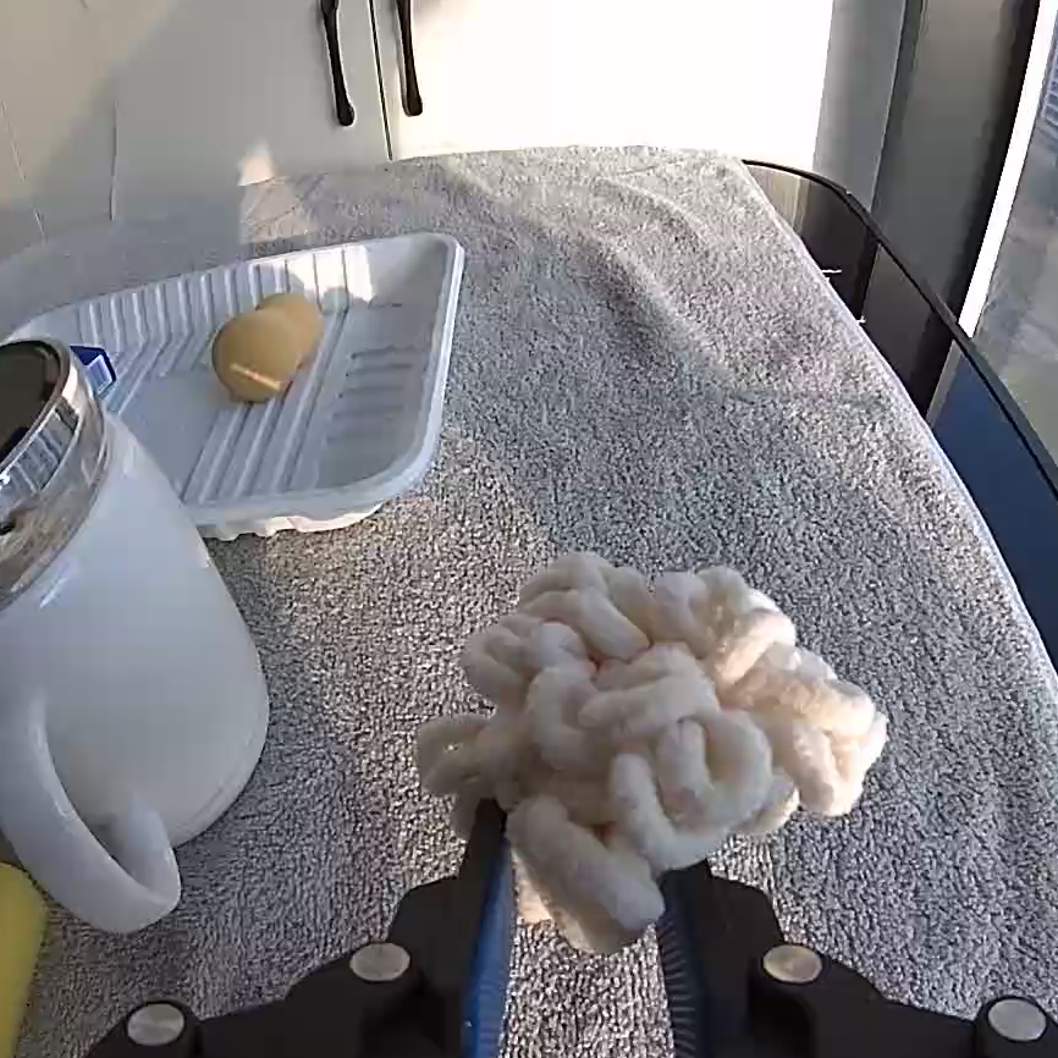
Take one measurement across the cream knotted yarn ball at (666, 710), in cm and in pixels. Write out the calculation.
True span ≈ 5.4 cm
Opposite edges: (513, 829), (788, 618)
Span in the image = √((788 - 513)² + (829 - 618)²) = 347 px
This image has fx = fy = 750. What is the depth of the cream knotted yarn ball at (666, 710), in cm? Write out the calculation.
Depth = focal length · true span / span in the image = 750 · 5.4 / 347 = 11.7 cm
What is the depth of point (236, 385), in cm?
27.8
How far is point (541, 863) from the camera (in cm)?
10.4
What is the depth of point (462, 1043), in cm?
6.8
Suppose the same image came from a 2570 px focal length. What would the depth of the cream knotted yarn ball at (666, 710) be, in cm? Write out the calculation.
Depth = focal length · true span / span in the image = 2570 · 5.4 / 347 = 40.0 cm
